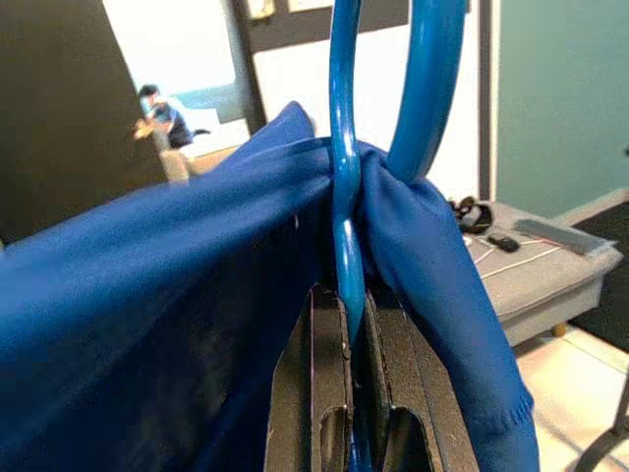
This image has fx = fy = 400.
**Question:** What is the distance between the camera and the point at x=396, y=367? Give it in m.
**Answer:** The depth is 0.068 m.

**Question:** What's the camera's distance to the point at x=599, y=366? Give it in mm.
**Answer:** Around 1023 mm.

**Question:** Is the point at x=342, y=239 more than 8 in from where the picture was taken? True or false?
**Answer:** False.

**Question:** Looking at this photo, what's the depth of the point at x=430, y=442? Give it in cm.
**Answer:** It's roughly 5.8 cm from the lens.

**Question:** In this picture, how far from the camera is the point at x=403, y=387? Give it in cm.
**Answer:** Looks like 6.5 cm.

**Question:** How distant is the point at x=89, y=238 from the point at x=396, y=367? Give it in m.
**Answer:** I'd say 0.058 m.

